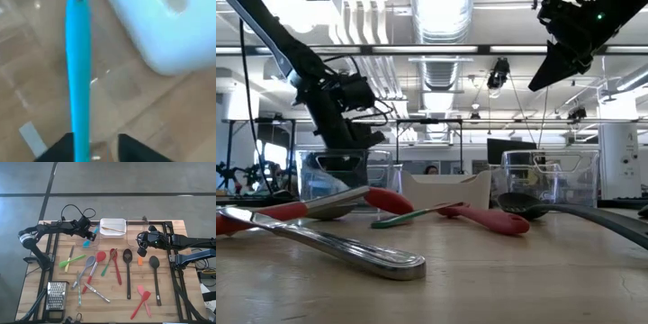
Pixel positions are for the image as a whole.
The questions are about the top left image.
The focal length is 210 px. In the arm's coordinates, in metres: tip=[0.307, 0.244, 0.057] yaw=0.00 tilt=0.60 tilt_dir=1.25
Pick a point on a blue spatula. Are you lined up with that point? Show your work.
Blue spatula: at (77, 83)
Spot straight below the gripper: (81, 144)
Error right in the picture ≈ -0.004 m
Error up in the picture ≈ 0.041 m
Picture right, in the arm's axes = (cos(yaw), sin(yaw)) = (cos(0.00), sin(0.00)) = (1.000, 0.000)
Picture up, in the arm's axes = (-sin(yaw), cos(yaw)) = (0.000, 1.000)
Move = error right * picture right + error up * picture up = -0.004 * (1.000, 0.000) + 0.041 * (0.000, 1.000) = (-0.004, 0.041) m
New position = tip + move = (0.307, 0.244) + (-0.004, 0.041) = (0.303, 0.285) m
Distance to move = sqrt((-0.004)^2 + 0.041^2) = 0.041 m
Lined up (within 0.02 m)? 0.041 >= 0.02, so no
